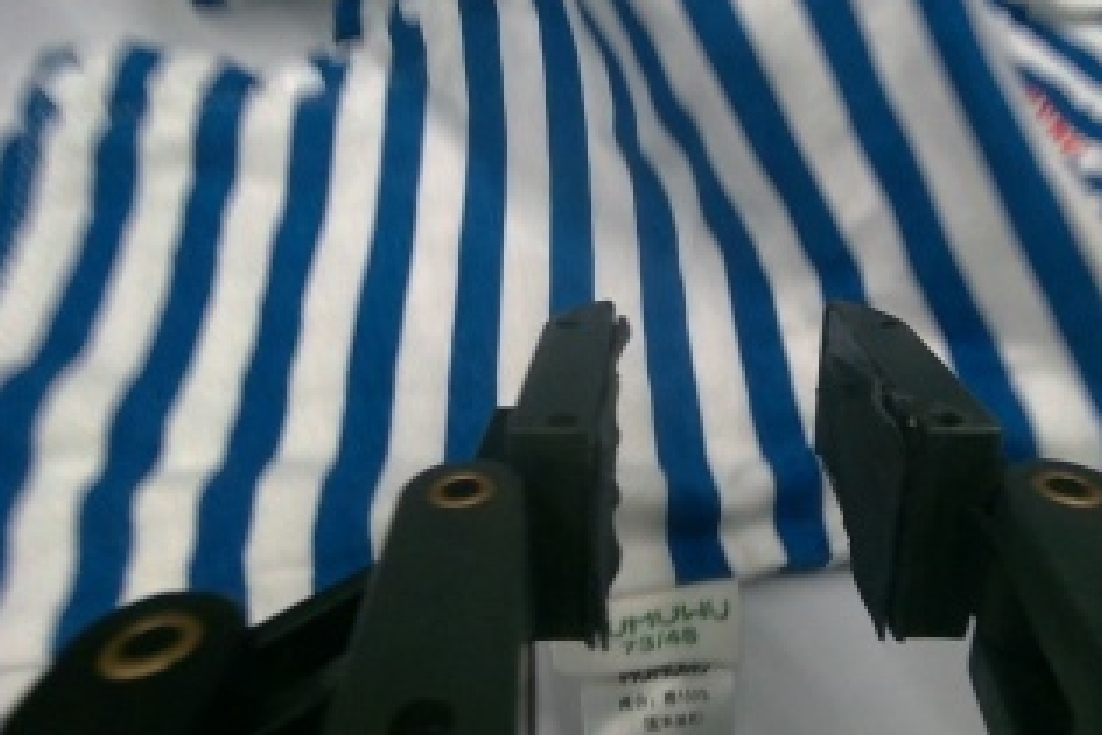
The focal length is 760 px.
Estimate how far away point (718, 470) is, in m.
0.134
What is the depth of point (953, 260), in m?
0.156
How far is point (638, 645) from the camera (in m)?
0.119
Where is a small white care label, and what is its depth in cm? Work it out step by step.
Position in the image: (645, 659)
Opposite edges: (554, 656), (739, 656)
Apparent size = 739 - 554 = 185 px
True size ≈ 2.9 cm
Distance = focal length × true size / apparent size = 760 × 2.9 / 185 = 11.9 cm
